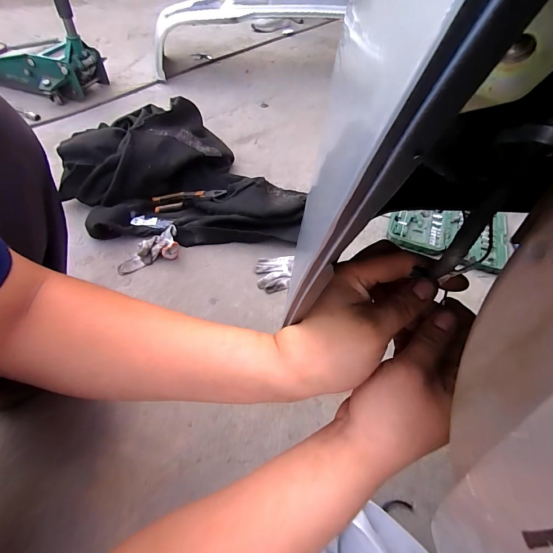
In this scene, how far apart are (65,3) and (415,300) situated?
1.534m

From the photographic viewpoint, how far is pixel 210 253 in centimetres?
86.2

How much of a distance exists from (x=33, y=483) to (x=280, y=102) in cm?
147.2

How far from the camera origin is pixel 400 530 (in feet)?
1.679

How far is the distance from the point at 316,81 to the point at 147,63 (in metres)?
0.830

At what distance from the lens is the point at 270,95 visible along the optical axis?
1486mm

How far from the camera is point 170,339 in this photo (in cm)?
27.2

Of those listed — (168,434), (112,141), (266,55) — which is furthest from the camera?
(266,55)

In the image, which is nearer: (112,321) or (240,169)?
(112,321)

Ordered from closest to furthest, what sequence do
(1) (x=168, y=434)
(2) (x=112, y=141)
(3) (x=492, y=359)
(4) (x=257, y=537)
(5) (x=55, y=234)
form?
(3) (x=492, y=359)
(4) (x=257, y=537)
(5) (x=55, y=234)
(1) (x=168, y=434)
(2) (x=112, y=141)

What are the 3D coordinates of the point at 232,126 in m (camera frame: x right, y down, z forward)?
(-0.177, -0.607, 1.327)

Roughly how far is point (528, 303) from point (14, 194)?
481mm

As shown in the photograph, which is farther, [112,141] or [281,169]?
[281,169]

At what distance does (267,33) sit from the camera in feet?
6.598

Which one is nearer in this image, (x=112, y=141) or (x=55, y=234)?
(x=55, y=234)

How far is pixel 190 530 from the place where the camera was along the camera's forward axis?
0.240 meters

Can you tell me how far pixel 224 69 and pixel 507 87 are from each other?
6.115 feet

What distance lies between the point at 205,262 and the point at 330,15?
1287 millimetres

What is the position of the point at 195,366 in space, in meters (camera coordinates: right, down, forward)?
(-0.065, 0.072, 0.262)

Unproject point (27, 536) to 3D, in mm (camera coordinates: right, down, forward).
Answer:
(-381, 398, 502)

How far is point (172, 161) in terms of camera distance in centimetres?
88.8

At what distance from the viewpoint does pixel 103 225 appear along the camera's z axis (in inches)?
32.03

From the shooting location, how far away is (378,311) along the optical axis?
0.772 ft
